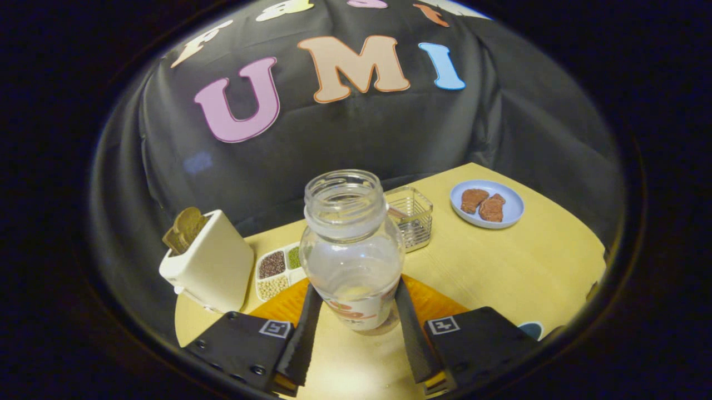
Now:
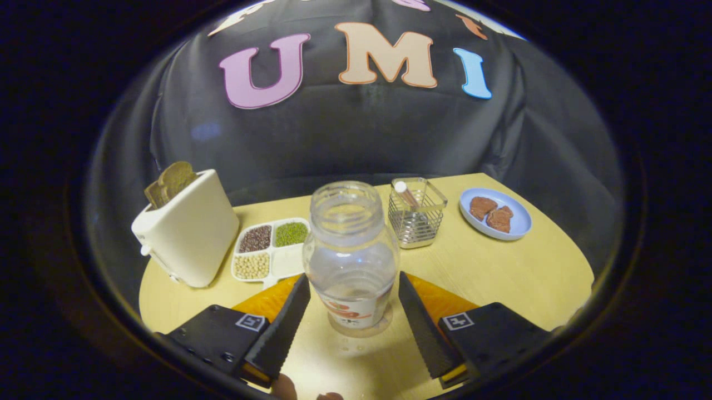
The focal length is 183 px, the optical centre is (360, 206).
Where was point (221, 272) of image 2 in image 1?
[248, 297]
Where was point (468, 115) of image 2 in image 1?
[446, 108]
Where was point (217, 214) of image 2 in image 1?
[233, 249]
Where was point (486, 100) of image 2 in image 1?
[461, 90]
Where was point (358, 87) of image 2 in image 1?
[335, 104]
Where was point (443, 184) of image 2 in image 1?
[434, 182]
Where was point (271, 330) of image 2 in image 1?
[298, 336]
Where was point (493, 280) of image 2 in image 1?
[491, 270]
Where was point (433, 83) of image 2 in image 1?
[405, 85]
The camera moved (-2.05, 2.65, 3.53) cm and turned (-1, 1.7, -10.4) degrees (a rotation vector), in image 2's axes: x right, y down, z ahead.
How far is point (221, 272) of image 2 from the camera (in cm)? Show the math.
Match in image 1: (248, 297)
Lens distortion: too large to triangulate
Depth by eye ≈ 23.7 cm
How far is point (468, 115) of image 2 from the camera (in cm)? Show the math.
Match in image 1: (446, 108)
Lens distortion: too large to triangulate
Depth by eye ≈ 54.7 cm
